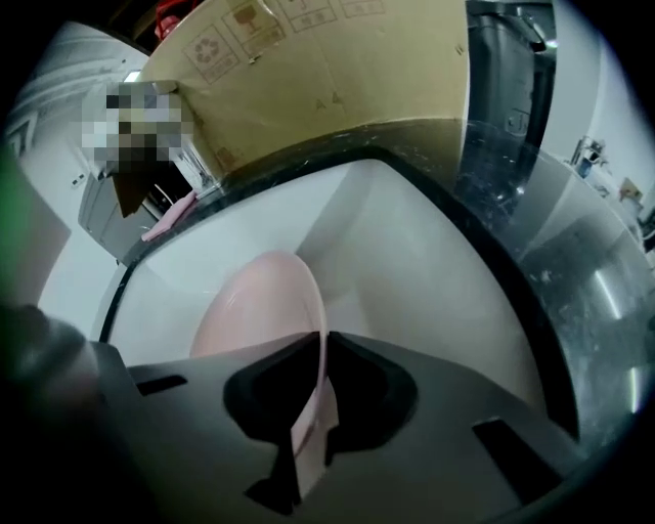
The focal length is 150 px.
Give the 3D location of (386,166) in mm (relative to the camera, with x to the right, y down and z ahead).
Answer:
(50, -80, 117)

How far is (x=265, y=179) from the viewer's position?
0.141 metres

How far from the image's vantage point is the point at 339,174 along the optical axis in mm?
141

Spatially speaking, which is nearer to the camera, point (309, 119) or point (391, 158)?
point (391, 158)

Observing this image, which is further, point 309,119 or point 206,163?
point 309,119

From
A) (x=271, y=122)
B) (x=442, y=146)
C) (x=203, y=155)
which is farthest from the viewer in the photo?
(x=271, y=122)

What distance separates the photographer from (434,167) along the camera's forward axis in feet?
0.267

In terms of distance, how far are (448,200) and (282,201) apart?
14.4cm

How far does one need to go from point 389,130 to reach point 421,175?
0.127m

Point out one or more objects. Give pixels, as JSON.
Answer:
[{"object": "brown cardboard box", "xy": [329, 83]}]

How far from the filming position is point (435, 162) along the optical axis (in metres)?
0.085

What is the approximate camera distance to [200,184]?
0.539 ft

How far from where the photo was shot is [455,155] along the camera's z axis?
0.087 meters

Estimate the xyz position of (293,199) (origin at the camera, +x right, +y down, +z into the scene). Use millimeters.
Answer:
(-37, -62, 153)

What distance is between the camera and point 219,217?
15.5 centimetres

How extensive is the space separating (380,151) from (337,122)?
0.124 m

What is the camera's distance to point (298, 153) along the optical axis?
0.165 metres

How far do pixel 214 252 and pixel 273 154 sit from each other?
0.167 meters
